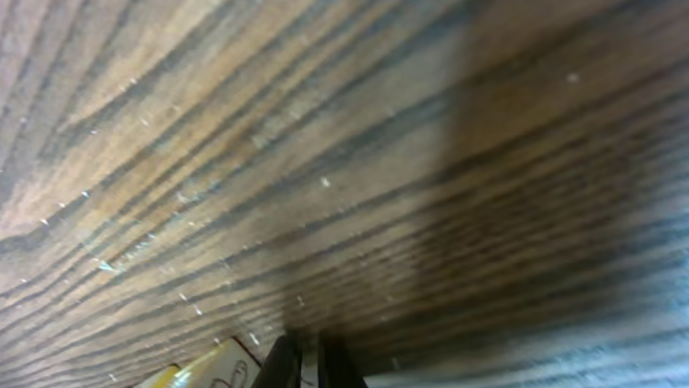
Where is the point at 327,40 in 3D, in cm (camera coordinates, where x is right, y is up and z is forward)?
(-0.3, 2.4, 6.8)

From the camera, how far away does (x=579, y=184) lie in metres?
0.064

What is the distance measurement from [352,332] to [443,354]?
0.74 inches

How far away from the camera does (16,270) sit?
13.6cm

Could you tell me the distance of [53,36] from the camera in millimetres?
89

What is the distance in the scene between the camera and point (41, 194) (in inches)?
4.47

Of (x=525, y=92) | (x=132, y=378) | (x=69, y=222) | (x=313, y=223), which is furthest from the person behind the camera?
(x=132, y=378)

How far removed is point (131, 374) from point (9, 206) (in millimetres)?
64

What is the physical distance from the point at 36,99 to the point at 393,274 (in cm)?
9.2

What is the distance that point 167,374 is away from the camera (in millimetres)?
116

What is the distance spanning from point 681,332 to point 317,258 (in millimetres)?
60

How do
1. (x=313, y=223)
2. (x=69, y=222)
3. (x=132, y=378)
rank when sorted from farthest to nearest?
(x=132, y=378), (x=69, y=222), (x=313, y=223)

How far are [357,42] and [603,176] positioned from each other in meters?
0.040

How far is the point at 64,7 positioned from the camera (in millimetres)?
85

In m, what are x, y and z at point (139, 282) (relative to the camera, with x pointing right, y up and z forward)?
(-0.055, -0.024, 0.113)

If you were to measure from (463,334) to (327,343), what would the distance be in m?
0.029

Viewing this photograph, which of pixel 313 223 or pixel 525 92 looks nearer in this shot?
pixel 525 92

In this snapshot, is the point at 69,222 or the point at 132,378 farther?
the point at 132,378

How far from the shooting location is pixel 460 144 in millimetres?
67

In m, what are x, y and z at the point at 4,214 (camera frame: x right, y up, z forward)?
(-0.103, -0.006, 0.125)

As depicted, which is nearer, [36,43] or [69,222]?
[36,43]

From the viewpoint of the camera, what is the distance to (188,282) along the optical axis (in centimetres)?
10.5

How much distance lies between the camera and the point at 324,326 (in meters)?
0.093
